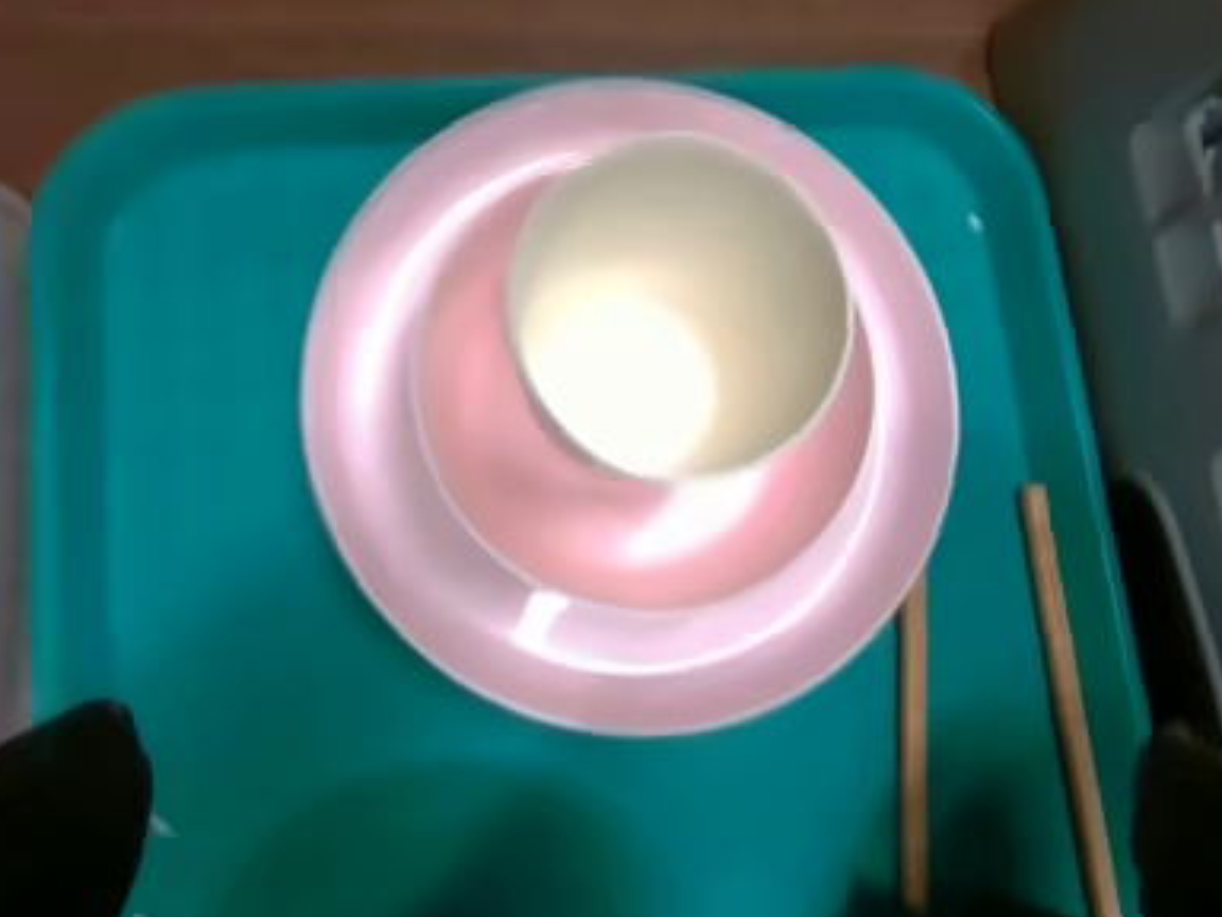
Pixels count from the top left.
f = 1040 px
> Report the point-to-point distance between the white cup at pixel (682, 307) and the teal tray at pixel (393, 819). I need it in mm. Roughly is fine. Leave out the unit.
163
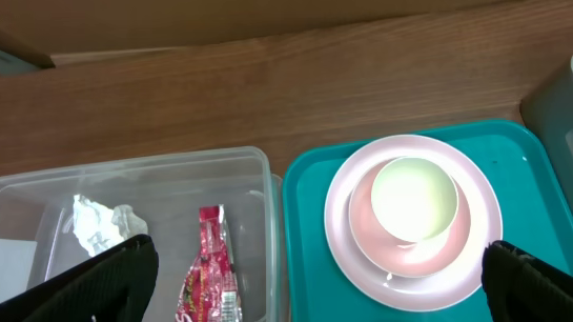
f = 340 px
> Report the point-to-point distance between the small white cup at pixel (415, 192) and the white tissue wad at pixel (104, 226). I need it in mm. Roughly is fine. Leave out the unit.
324
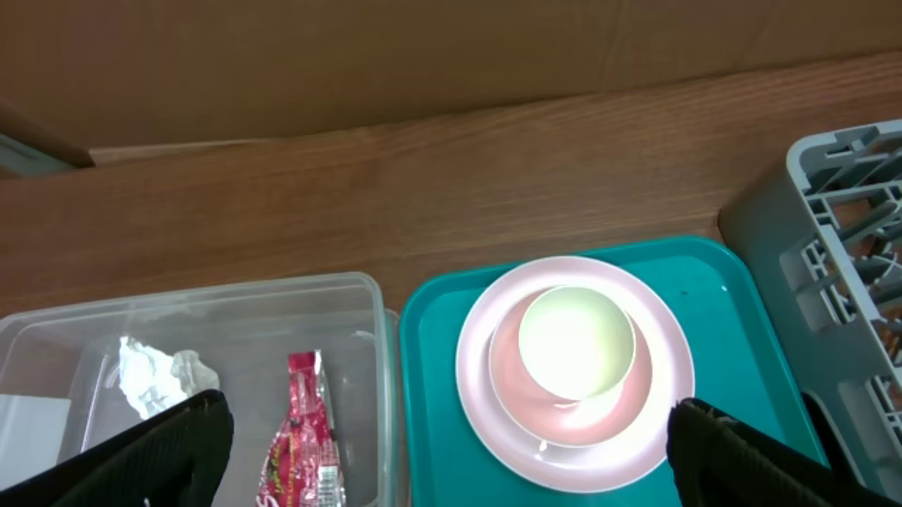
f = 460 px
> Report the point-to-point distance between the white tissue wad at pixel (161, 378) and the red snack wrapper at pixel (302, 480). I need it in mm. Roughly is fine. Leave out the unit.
139
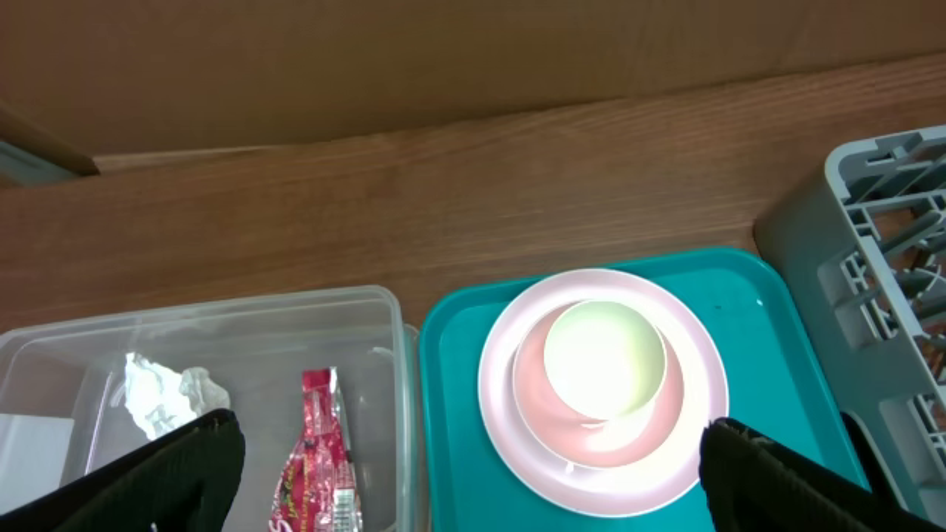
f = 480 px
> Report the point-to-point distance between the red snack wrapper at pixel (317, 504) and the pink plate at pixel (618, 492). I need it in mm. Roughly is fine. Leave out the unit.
222
